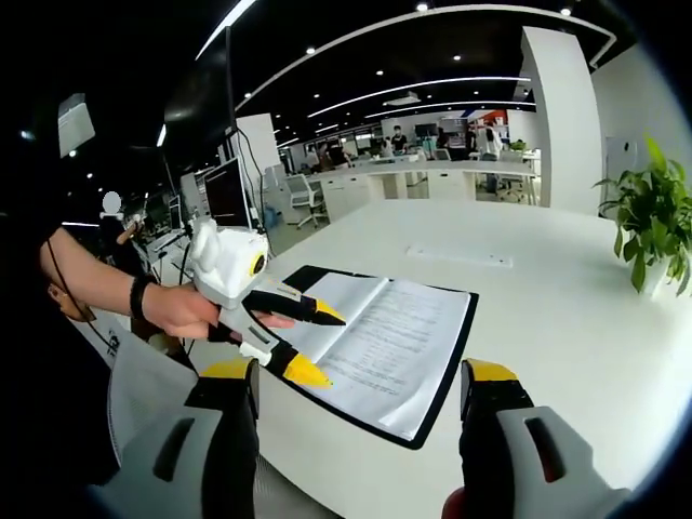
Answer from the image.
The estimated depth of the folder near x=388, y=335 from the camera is 35.6 centimeters.
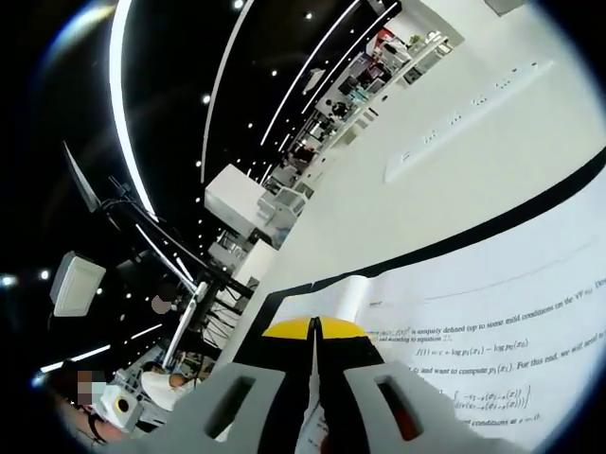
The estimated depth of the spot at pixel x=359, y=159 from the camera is 45.1 centimeters.
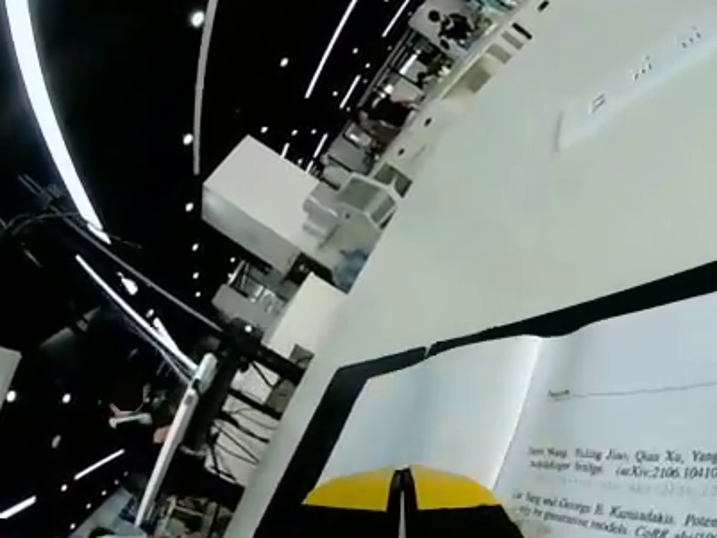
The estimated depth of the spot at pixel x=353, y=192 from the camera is 331.9 centimeters.
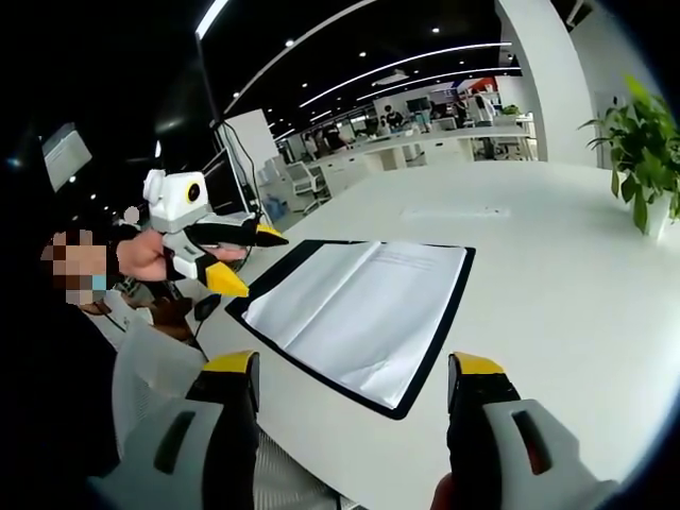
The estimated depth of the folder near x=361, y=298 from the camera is 35.1 centimeters.
